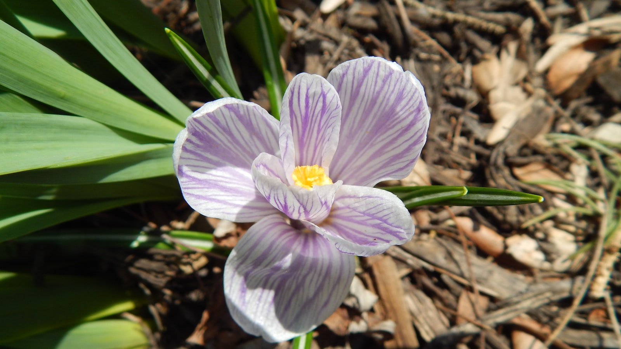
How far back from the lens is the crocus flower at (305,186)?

11.4 centimeters

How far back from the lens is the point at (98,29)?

11.9 centimeters

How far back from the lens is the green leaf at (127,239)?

15.3 centimeters

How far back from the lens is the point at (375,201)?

10.3 centimeters

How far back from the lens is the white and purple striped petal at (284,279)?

11.1 centimeters

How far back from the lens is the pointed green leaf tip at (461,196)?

11.2 centimeters

